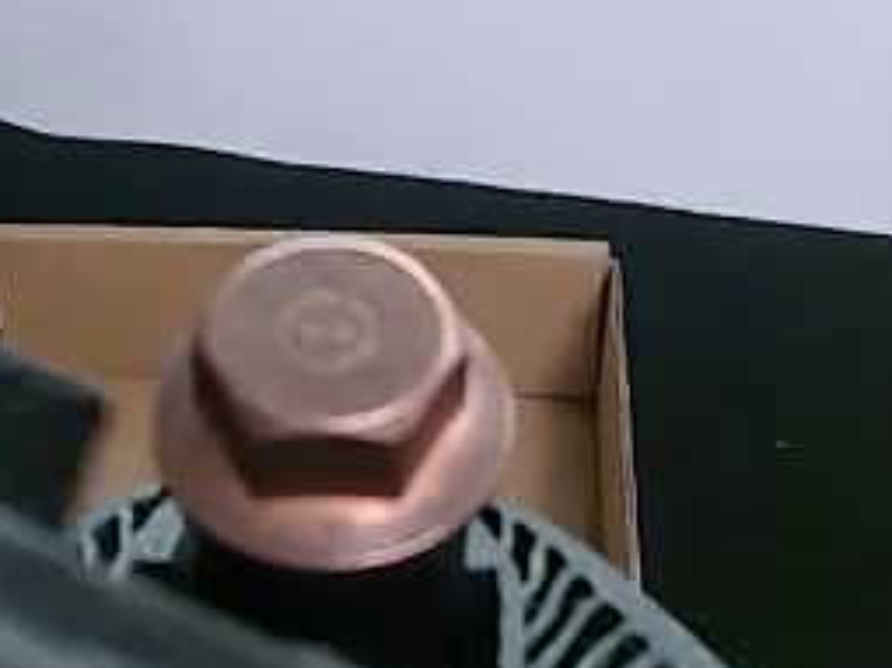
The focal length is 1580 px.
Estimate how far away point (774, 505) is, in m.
0.359
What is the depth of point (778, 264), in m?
0.440
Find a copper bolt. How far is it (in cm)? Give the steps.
Position in the image: (334, 414)
Endpoints: (215, 301), (448, 533)
Apparent size = √((448 - 215)² + (533 - 301)²) = 329 px
Real size ≈ 2.2 cm
Depth = focal length · real size / apparent size = 1580 · 2.2 / 329 = 10.6 cm
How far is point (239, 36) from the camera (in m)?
0.465
